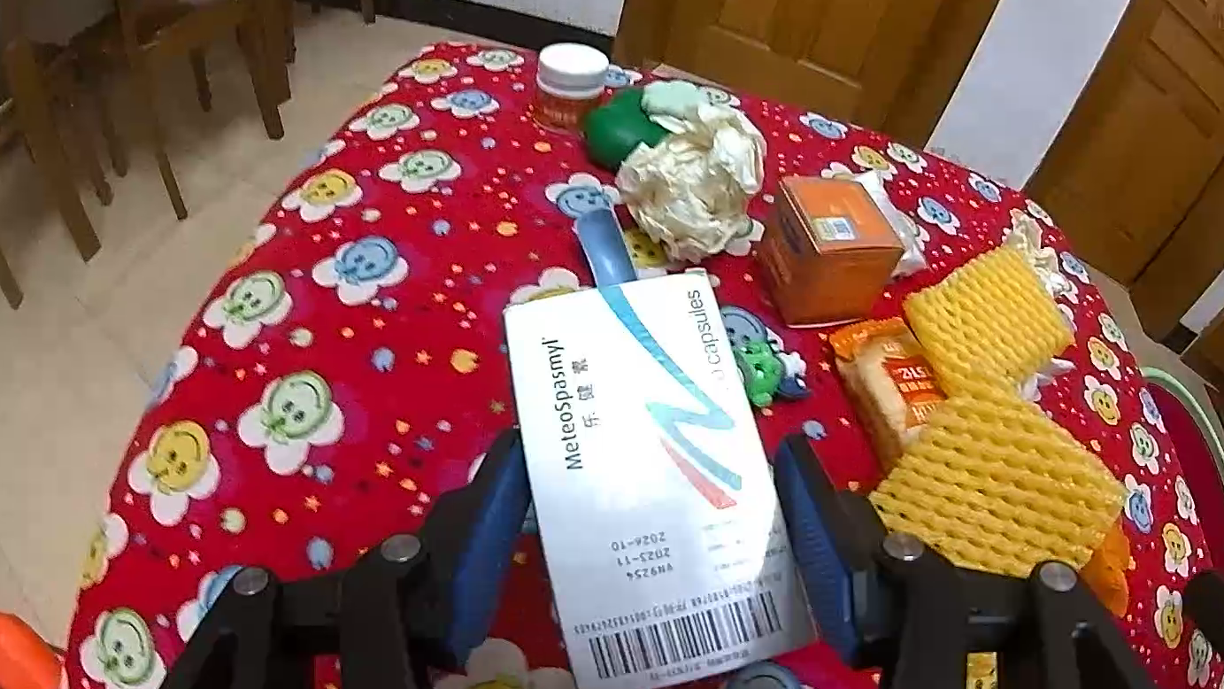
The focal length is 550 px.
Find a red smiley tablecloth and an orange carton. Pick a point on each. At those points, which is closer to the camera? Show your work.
Red smiley tablecloth: at (329, 336), depth ~ 17.5 cm
Orange carton: at (830, 247), depth ~ 20.0 cm
Depths: 17.5 < 20.0
Closer to the camera: red smiley tablecloth
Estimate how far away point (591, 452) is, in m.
0.105
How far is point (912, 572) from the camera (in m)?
0.067
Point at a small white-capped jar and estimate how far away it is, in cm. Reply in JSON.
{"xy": [569, 84], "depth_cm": 27.8}
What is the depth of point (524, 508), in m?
0.103
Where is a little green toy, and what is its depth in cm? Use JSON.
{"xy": [761, 370], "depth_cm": 19.6}
